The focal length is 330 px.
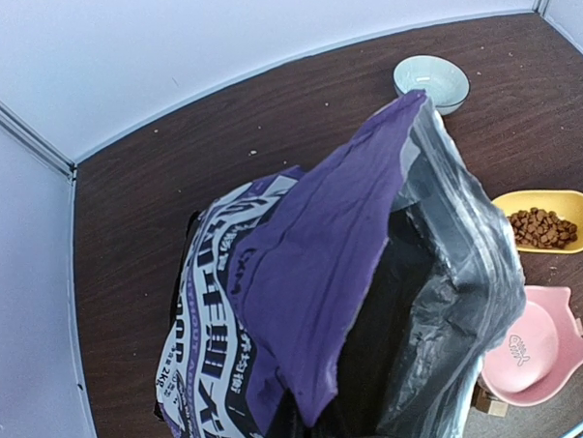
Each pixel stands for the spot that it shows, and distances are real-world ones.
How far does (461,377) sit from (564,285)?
0.34m

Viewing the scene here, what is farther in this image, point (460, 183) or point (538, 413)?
point (538, 413)

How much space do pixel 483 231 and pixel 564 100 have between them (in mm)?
532

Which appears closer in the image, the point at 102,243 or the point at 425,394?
the point at 425,394

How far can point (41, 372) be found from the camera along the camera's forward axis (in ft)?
1.19

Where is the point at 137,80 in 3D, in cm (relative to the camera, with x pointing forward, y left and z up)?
(51.4, 28.0, 25.3)

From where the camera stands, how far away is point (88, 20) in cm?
38.3

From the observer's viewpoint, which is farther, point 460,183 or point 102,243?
point 102,243

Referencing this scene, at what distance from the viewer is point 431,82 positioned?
0.43 m

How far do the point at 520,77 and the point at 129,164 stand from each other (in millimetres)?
725

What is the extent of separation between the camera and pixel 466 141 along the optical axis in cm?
41.8

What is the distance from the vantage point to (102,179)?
0.54 metres

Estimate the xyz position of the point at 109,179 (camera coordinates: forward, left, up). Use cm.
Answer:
(53.3, 33.3, 7.5)

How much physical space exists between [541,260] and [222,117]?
528 mm

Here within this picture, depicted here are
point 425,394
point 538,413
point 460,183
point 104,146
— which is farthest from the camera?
point 104,146

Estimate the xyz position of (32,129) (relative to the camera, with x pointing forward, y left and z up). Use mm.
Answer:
(492, 514, 183)

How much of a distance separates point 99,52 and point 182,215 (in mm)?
321

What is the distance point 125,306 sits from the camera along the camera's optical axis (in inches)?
16.55

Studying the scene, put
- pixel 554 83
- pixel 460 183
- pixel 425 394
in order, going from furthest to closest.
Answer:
pixel 554 83, pixel 460 183, pixel 425 394

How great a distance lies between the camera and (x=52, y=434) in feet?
1.05

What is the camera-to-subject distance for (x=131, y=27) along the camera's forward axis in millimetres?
426

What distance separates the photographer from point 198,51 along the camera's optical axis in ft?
1.67

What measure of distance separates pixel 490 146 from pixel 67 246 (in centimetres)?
72.3
